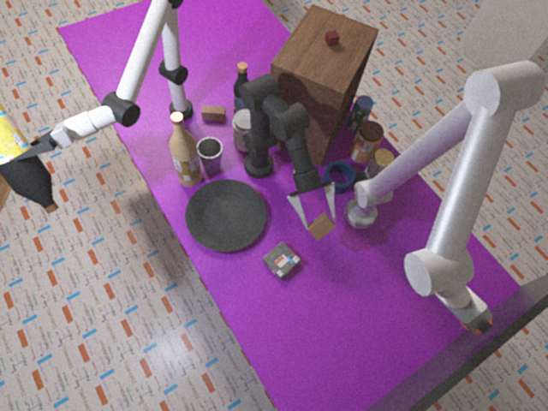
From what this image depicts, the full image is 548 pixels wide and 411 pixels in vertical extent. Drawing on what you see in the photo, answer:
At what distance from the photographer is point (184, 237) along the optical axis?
1.197m

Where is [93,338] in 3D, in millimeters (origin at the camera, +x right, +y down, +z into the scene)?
(-808, 597, 1780)

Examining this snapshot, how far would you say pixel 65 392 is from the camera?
1.676 m

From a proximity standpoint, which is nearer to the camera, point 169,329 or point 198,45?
point 198,45

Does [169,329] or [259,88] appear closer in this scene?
[259,88]

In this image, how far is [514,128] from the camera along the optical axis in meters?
2.517

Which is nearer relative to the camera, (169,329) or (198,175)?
(198,175)

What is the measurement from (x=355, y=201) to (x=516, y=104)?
26.78 inches

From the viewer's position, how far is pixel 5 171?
89.7 centimetres

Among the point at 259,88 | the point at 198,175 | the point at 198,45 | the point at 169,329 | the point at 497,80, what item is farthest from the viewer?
the point at 169,329

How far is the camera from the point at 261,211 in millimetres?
1236

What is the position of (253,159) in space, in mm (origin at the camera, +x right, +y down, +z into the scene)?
(-63, -144, 1250)

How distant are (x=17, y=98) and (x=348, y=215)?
2.184 meters

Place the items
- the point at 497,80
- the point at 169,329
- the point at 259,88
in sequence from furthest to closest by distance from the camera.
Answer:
1. the point at 169,329
2. the point at 259,88
3. the point at 497,80

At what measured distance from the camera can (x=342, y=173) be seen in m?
1.340

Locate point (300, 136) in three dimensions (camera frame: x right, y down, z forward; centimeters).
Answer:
(7.0, -17.9, 103.2)

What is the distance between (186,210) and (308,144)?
0.438 m

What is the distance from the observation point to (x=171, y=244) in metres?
2.007

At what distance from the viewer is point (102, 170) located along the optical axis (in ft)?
7.124

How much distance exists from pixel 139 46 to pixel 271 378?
0.900 metres

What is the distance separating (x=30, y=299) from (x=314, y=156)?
149.1cm

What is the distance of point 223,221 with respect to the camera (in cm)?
122.6

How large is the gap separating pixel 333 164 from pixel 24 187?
0.864m
